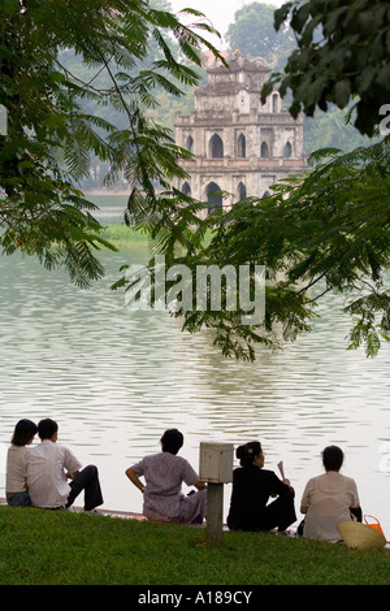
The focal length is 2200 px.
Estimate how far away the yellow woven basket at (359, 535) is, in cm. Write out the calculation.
Endpoints: (338, 531), (386, 542)
Real size ≈ 24.6 cm
Size in pixels = √((386 - 338)² + (542 - 531)²) = 49 px
Distance from the camera = focal length · real size / size in pixels = 2200 · 24.6 / 49 = 1104.5 cm
